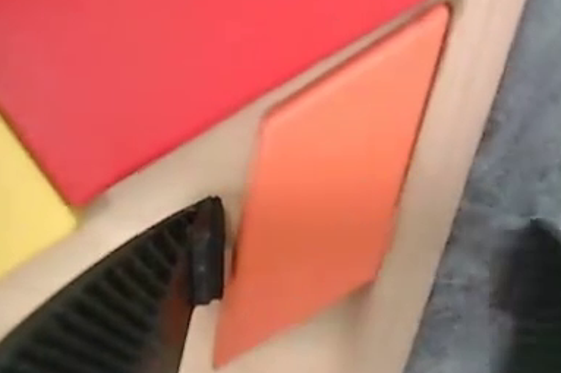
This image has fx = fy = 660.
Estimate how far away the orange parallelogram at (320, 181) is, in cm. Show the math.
Real span: about 2.6 cm
Edge pixels: (251, 163), (398, 202)
Apparent span = sqrt((398 - 251)^2 + (202 - 163)^2) = 152 px
Depth = focal length * real span / apparent span = 660 * 2.6 / 152 = 11.3 cm
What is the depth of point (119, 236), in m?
0.12
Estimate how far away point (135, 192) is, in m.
0.12
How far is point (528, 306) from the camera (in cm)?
9.6
